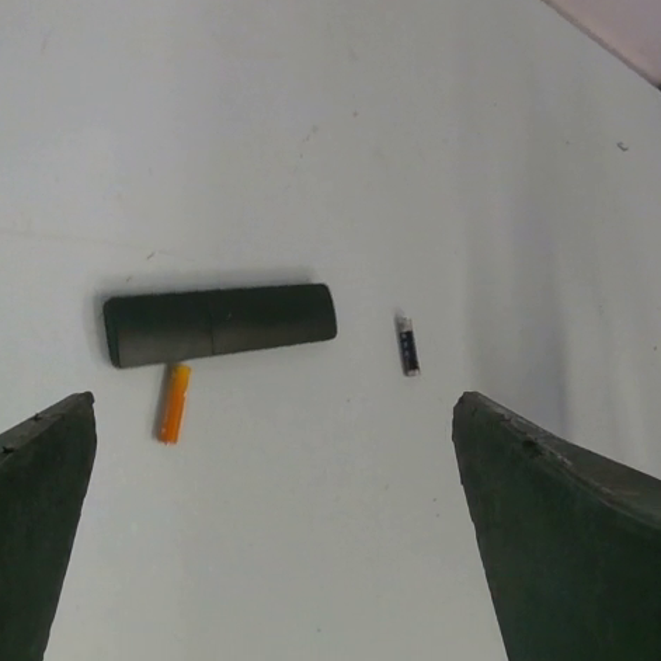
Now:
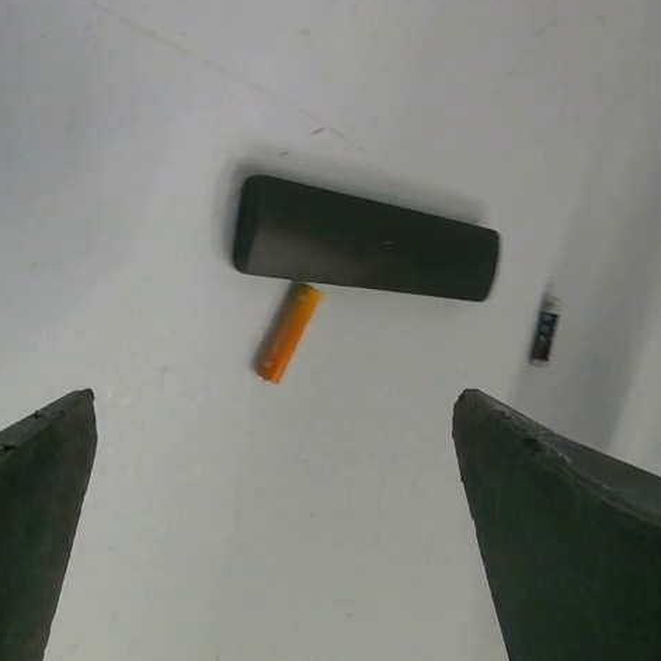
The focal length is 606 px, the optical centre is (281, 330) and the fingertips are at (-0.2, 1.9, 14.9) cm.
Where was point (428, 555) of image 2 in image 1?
[377, 561]
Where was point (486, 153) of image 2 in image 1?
[295, 231]
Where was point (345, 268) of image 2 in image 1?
[203, 344]
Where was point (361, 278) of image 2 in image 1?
[219, 348]
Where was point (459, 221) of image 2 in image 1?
[290, 284]
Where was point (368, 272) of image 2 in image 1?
[223, 342]
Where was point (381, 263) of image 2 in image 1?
[231, 332]
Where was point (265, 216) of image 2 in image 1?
[122, 325]
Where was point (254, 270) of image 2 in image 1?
[128, 364]
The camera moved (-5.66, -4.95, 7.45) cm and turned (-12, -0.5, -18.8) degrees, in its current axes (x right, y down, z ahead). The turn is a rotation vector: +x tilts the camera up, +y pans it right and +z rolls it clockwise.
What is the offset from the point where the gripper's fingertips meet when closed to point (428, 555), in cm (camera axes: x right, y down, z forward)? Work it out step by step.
Match in image 1: (377, 561)
Lens distortion: small
With the camera's turn undone = (377, 561) rotated by (12, 0.5, 18.8) degrees = (321, 445)
Parallax in y = 445 - 555 = -110 px
Pixels from centre = 445 - 330 = 115 px
Depth = (focal length * move down - pixels from centre * move ahead) / parallax = (606 * (-4.95) - 115 * 7.45) / (-110) = (-2999.7 - 856.75) / (-110) = -3856.45 / (-110) = 35.1 cm
Right of the camera = (x - centre x) * depth / focal length = (428 - 281) * 35.1 / 606 = 8.5 cm
Down from the camera = (y - centre y) * depth / focal length = (555 - 330) * 35.1 / 606 = 13.0 cm
Offset = (right, down, depth) - fingertips = (8.5, 13.0, 35.1) - (-0.2, 1.9, 14.9) = (8.7, 11.1, 20.2) cm
If I closed now, would that point be between the fingertips? no
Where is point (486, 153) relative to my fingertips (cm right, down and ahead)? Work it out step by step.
Match in image 1: (295, 231)
Lens distortion: small
With the camera's turn undone = (295, 231) rotated by (12, 0.5, 18.8) degrees = (356, 108)
Parallax in x = 356 - 486 = -130 px
Pixels from centre = 356 - 281 = 75 px
Depth = (focal length * move right - pixels from centre * move ahead) / parallax = (606 * (-5.66) - 75 * 7.45) / (-130) = (-3429.96 - 558.75) / (-130) = -3988.71 / (-130) = 30.7 cm
Right of the camera = (x - centre x) * depth / focal length = (486 - 281) * 30.7 / 606 = 10.4 cm
Down from the camera = (y - centre y) * depth / focal length = (153 - 330) * 30.7 / 606 = -9.0 cm
Offset = (right, down, depth) - fingertips = (10.4, -9.0, 30.7) - (-0.2, 1.9, 14.9) = (10.6, -10.9, 15.8) cm
If I closed now, would that point be between the fingertips? no
